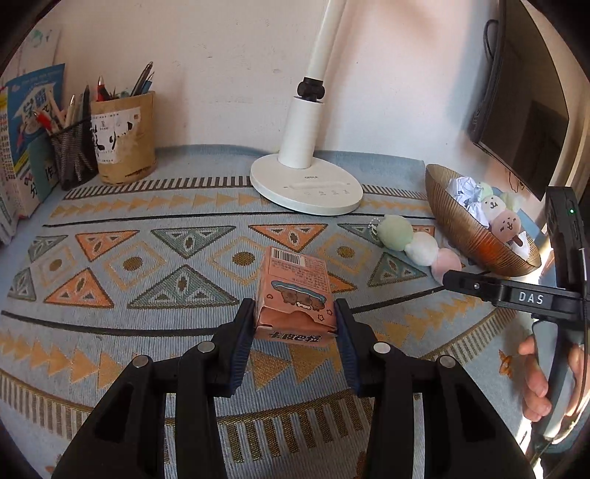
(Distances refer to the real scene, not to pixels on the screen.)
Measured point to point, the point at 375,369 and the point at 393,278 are 15.3 cm apart.
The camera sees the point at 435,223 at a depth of 31.7 cm.
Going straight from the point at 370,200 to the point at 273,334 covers 27.1 cm.
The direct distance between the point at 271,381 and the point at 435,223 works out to 33.8 cm.
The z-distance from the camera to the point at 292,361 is 13.1 cm.
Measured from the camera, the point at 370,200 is 31.5 cm away.
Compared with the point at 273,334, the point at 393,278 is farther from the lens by 10.6 cm.
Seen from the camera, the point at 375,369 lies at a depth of 6.9 cm.
